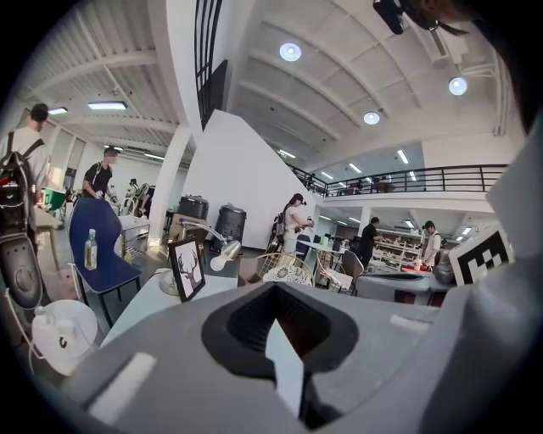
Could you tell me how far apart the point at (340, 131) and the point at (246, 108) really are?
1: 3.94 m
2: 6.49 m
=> 1
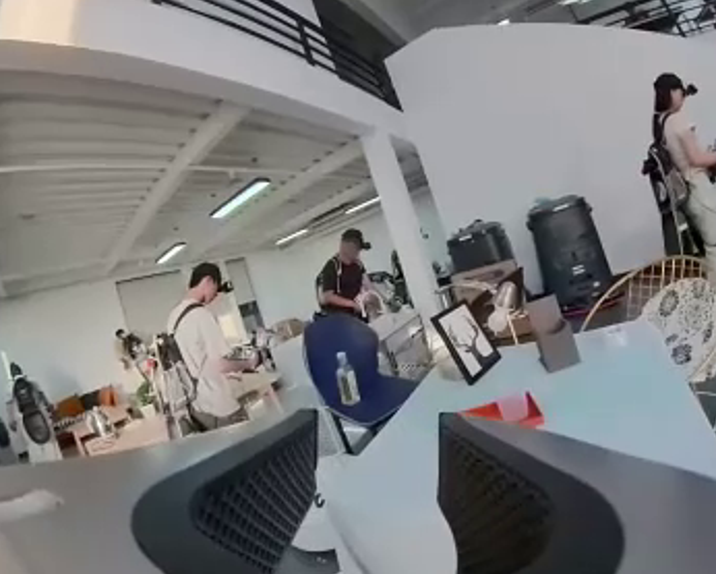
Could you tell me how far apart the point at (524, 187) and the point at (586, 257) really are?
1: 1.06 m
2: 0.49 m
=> 1
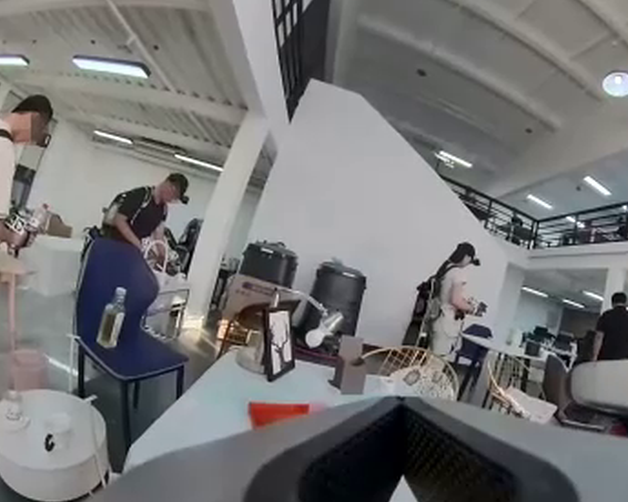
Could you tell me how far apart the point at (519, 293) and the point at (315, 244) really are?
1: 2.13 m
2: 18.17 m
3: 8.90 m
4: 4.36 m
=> 4
